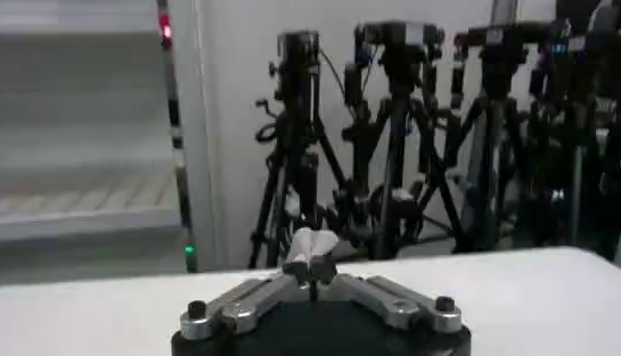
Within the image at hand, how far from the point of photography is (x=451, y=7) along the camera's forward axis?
1375 millimetres

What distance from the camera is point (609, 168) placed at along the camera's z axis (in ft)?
3.13

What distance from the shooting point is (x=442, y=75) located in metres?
1.31

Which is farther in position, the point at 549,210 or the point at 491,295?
the point at 549,210

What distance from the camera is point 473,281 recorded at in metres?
0.37

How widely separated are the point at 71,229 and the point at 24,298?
0.40m

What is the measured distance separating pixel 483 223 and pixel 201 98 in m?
0.85

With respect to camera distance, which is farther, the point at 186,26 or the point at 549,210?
the point at 186,26

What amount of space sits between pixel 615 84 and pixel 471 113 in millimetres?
360

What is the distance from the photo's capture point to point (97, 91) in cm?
99.6

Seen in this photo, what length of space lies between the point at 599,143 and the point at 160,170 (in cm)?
115.4

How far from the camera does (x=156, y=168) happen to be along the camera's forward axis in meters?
1.00

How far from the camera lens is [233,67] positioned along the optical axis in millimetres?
1197

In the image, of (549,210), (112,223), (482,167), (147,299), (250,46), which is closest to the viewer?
(147,299)

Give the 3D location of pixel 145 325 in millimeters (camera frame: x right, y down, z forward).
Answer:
(-139, 124, 307)

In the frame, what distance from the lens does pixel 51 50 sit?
3.118 feet

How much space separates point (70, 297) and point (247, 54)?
3.275ft

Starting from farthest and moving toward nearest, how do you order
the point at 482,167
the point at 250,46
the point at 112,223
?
the point at 250,46
the point at 482,167
the point at 112,223

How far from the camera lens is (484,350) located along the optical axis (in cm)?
27.7

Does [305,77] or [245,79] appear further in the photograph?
[245,79]

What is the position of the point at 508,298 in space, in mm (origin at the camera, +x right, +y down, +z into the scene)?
(178, 109, 340)

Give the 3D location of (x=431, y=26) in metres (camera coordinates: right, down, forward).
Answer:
(0.296, -0.372, 0.945)

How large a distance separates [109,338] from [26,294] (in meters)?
0.13
